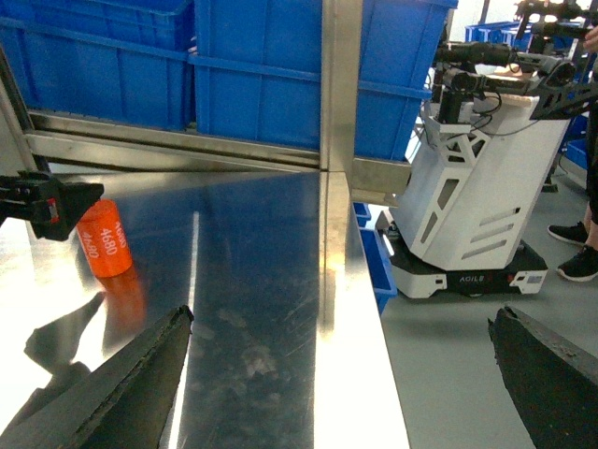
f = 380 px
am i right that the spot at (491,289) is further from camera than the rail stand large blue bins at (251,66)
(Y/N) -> Y
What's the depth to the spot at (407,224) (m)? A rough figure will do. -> 1.67
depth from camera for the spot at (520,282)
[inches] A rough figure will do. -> 62
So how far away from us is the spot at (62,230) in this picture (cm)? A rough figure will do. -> 35
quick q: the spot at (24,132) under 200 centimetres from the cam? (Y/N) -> Y
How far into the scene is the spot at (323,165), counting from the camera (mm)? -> 743
